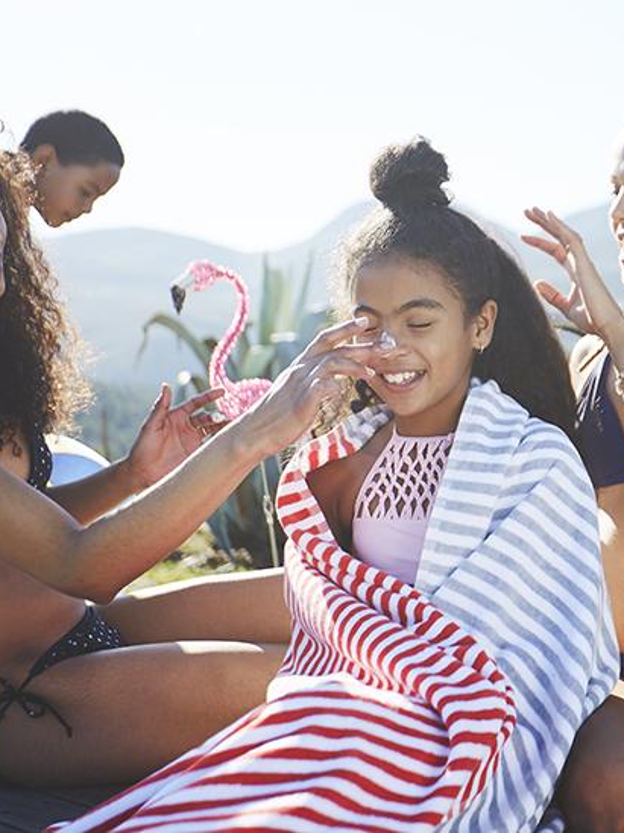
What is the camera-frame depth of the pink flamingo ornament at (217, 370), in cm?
326.0
